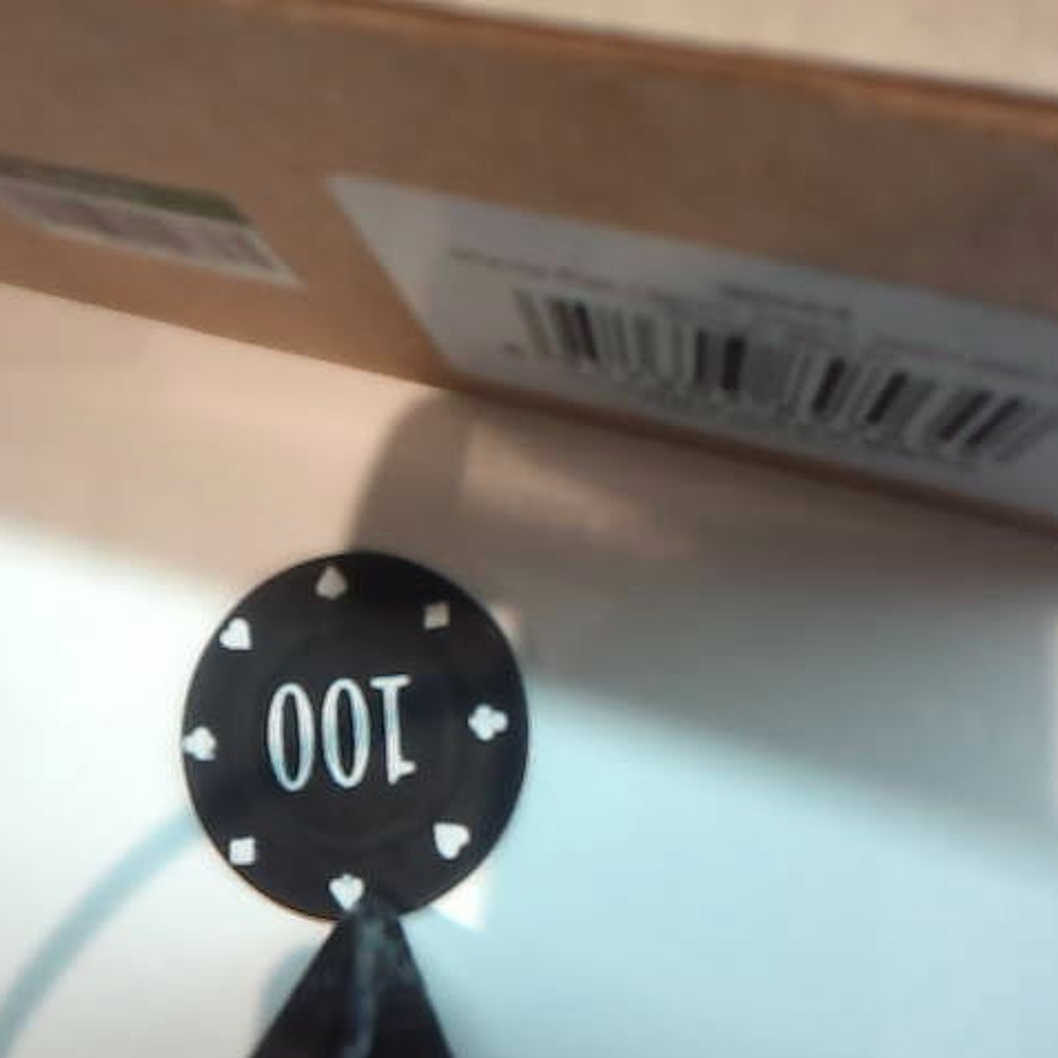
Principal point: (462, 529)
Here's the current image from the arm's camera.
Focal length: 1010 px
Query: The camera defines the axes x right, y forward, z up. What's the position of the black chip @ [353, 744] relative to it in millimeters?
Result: -12, 109, -23
